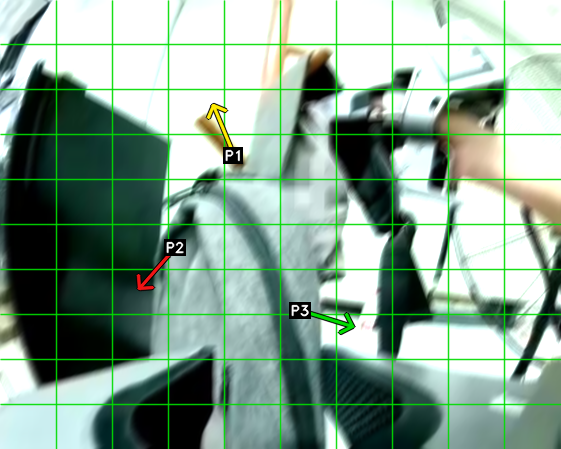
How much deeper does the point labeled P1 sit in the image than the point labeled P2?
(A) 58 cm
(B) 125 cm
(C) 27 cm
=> (A)
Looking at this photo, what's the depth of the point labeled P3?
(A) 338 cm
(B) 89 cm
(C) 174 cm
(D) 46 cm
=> (B)
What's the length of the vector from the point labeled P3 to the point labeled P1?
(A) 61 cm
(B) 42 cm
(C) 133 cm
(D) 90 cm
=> (C)
